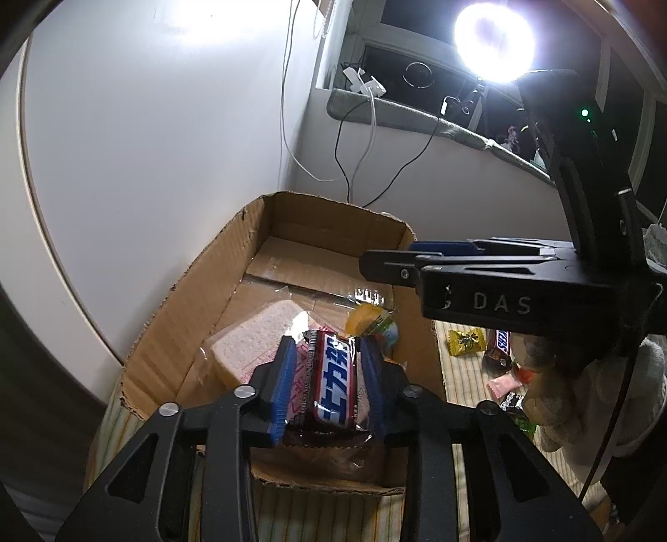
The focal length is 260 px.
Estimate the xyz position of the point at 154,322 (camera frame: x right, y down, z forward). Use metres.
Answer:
(-0.103, 0.027, 0.125)

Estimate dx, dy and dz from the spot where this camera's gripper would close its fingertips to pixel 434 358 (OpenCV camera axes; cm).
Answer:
(6.8, 1.7, 1.8)

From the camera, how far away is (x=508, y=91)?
84.5 centimetres

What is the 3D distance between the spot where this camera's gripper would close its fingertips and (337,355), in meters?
0.009

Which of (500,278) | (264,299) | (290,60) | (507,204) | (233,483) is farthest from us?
(507,204)

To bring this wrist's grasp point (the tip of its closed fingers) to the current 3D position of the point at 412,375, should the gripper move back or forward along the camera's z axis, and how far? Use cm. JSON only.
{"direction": "forward", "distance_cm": 3.5}

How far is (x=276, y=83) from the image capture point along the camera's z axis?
12.42 inches

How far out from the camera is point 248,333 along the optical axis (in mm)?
162

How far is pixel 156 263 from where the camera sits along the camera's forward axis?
0.195 meters

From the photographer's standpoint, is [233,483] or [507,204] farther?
[507,204]

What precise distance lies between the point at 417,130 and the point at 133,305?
65.0 centimetres

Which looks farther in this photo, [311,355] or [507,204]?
[507,204]

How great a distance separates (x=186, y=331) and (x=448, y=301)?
164 mm

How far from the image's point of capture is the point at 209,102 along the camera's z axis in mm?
189

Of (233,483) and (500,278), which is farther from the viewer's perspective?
(500,278)

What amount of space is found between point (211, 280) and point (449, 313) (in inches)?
6.81

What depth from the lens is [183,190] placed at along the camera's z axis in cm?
20.7

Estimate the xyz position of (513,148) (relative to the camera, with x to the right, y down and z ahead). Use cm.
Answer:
(100.7, -69.9, 99.6)

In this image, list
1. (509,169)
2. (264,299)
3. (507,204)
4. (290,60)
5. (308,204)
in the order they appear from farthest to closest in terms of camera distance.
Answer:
(507,204) → (509,169) → (290,60) → (308,204) → (264,299)

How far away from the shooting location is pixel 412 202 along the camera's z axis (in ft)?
2.139

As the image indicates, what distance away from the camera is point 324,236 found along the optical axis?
0.303 m

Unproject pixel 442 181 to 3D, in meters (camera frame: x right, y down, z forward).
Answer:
(0.300, -0.252, 0.601)

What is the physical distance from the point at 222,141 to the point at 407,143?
0.478 metres

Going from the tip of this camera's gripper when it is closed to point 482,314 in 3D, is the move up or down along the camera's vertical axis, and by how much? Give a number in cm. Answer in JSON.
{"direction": "up", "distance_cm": 2.2}

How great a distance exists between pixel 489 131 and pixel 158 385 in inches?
62.46

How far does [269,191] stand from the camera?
0.477 m

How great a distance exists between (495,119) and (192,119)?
149.1 centimetres
